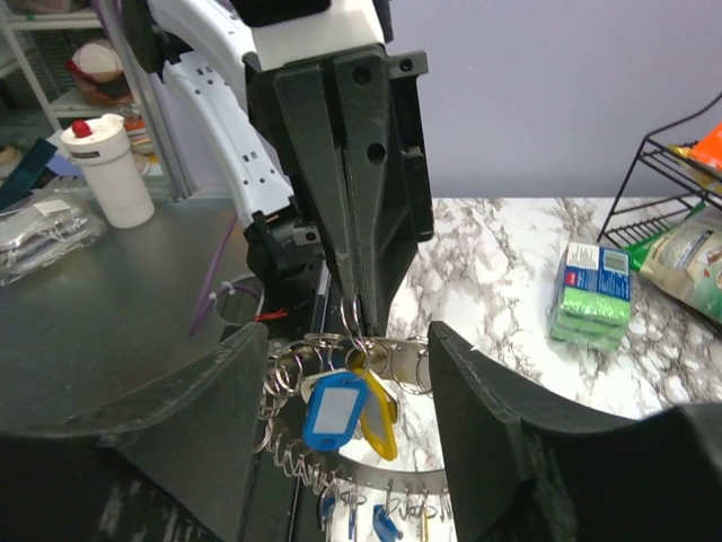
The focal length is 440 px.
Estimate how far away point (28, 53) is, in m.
2.166
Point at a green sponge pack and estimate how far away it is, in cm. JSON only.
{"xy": [592, 298], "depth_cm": 50.2}
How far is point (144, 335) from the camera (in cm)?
57.0
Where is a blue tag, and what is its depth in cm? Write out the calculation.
Pixel: (336, 401)
Endpoints: (309, 402), (358, 420)
Size in the image = √((358 - 309)² + (420 - 402)²) = 52 px
Actual size ≈ 2.2 cm
Distance from the camera = focal length × actual size / size in the image = 440 × 2.2 / 52 = 18.6 cm
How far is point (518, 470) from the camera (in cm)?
6.1
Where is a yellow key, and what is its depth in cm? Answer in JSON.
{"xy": [377, 426], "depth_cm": 19.5}
